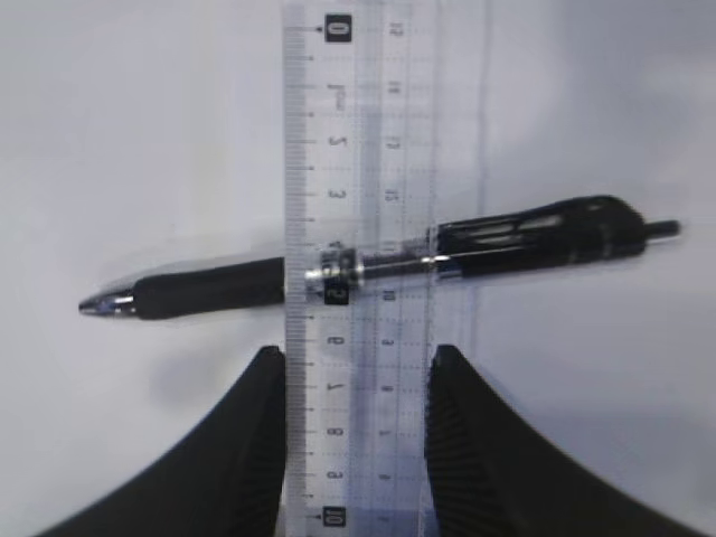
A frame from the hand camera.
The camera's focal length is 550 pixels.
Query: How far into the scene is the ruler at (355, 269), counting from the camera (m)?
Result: 0.113 meters
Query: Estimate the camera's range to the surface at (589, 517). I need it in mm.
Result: 61 millimeters
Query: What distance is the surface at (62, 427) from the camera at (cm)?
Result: 15.5 centimeters
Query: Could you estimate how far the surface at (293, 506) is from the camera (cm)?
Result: 12.3 centimeters
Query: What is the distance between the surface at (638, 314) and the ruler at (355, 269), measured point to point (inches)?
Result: 3.1 inches
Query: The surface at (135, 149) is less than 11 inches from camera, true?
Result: yes
